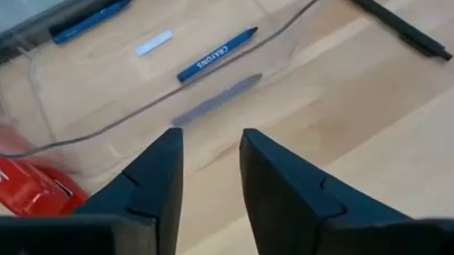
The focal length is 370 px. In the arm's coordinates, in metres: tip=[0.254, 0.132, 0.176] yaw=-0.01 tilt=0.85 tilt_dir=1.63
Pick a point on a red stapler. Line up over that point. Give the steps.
Red stapler: at (35, 190)
Spot straight below the gripper: (211, 232)
Error right in the picture ≈ -0.119 m
Error up in the picture ≈ 0.022 m
Picture right, in the arm's axes = (cos(yaw), sin(yaw)) = (cos(-0.01), sin(-0.01)) = (1.000, -0.010)
Picture up, in the arm's axes = (-sin(yaw), cos(yaw)) = (0.010, 1.000)
Move = error right · picture right + error up · picture up = -0.119 · (1.000, -0.010) + 0.022 · (0.010, 1.000) = (-0.119, 0.023) m
New position = tip + move = (0.254, 0.132) + (-0.119, 0.023) = (0.135, 0.155) m
Distance to move = √((-0.119)² + 0.023²) = 0.121 m
Lined up before the move (within 0.02 m)? 0.121 ≥ 0.02, so no
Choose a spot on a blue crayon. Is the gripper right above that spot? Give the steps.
Blue crayon: at (237, 41)
Spot straight below the gripper: (211, 232)
Error right in the picture ≈ 0.031 m
Error up in the picture ≈ 0.165 m
Picture right, in the arm's axes = (cos(yaw), sin(yaw)) = (cos(-0.01), sin(-0.01)) = (1.000, -0.010)
Picture up, in the arm's axes = (-sin(yaw), cos(yaw)) = (0.010, 1.000)
Move = error right · picture right + error up · picture up = 0.031 · (1.000, -0.010) + 0.165 · (0.010, 1.000) = (0.033, 0.165) m
New position = tip + move = (0.254, 0.132) + (0.033, 0.165) = (0.287, 0.297) m
Distance to move = √(0.033² + 0.165²) = 0.168 m
Lined up (within 0.02 m)? 0.168 ≥ 0.02, so no
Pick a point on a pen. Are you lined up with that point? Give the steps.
Pen: at (92, 18)
Spot straight below the gripper: (211, 232)
Error right in the picture ≈ -0.111 m
Error up in the picture ≈ 0.203 m
Picture right, in the arm's axes = (cos(yaw), sin(yaw)) = (cos(-0.01), sin(-0.01)) = (1.000, -0.010)
Picture up, in the arm's axes = (-sin(yaw), cos(yaw)) = (0.010, 1.000)
Move = error right · picture right + error up · picture up = -0.111 · (1.000, -0.010) + 0.203 · (0.010, 1.000) = (-0.109, 0.204) m
New position = tip + move = (0.254, 0.132) + (-0.109, 0.204) = (0.145, 0.336) m
Distance to move = √((-0.109)² + 0.204²) = 0.231 m
Lined up (within 0.02 m)? 0.231 ≥ 0.02, so no
